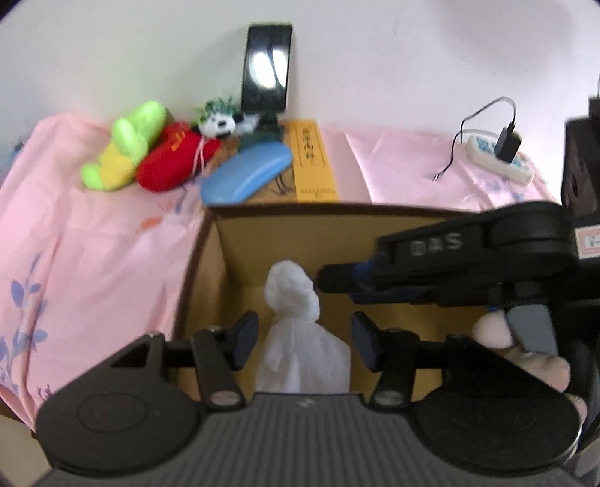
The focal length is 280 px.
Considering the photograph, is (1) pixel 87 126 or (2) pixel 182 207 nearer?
(2) pixel 182 207

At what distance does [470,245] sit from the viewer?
0.273 ft

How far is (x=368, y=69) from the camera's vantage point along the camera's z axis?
1.402 feet

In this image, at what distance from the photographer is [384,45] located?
38.9 cm

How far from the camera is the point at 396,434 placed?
47 mm

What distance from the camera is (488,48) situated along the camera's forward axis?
0.37 metres

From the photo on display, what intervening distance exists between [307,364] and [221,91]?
467mm

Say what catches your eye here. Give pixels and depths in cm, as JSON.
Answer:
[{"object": "white cloth", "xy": [296, 318], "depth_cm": 20.7}, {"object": "open box", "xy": [210, 259], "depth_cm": 19.7}]

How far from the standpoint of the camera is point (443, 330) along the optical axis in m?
0.26

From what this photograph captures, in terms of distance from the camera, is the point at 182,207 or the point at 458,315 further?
the point at 182,207

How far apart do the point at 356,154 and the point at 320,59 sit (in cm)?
18.7

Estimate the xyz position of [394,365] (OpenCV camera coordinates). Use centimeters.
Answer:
(2.6, 3.5, 7.6)

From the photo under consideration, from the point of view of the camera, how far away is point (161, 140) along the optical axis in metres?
0.41

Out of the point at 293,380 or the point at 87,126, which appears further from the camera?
the point at 87,126

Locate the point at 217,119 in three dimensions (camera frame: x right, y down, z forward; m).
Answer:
(-0.139, -0.198, 0.379)

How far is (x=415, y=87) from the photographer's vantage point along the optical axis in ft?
1.49

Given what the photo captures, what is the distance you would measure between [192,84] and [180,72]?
33 mm

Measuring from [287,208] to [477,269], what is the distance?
0.14 m
